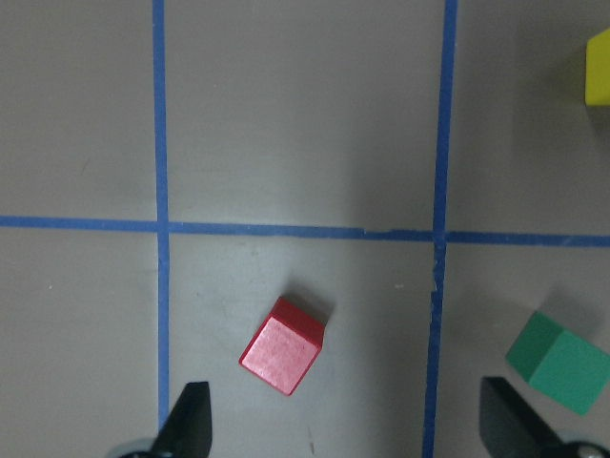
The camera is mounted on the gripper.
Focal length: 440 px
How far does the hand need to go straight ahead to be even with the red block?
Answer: 6.8 inches
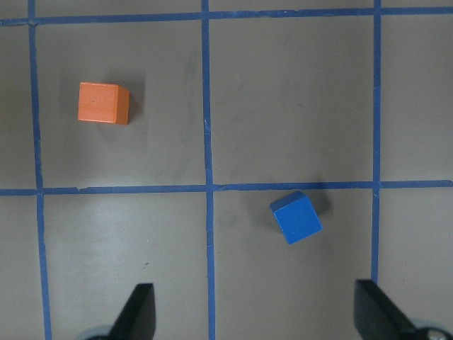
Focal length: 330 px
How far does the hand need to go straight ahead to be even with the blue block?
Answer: 10.3 inches
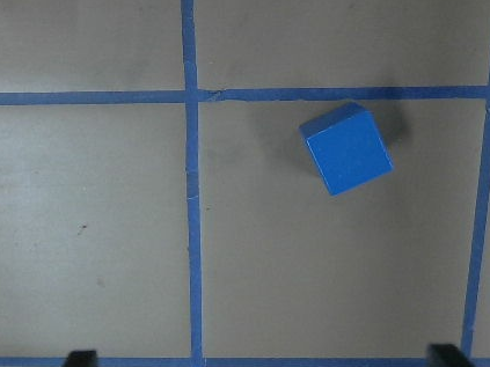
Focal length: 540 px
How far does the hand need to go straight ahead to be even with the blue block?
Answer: 9.1 inches
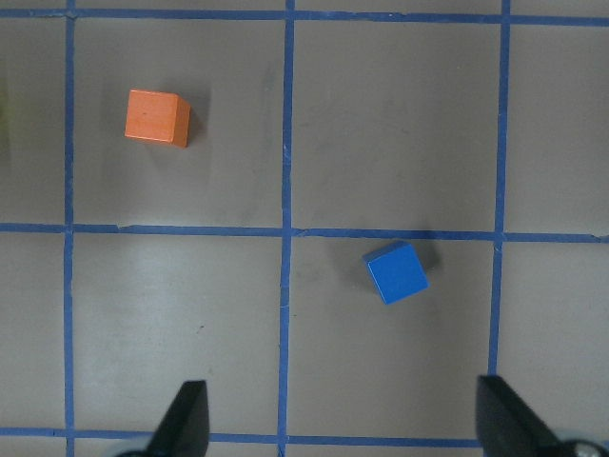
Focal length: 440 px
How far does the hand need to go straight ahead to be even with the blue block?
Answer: 11.4 inches
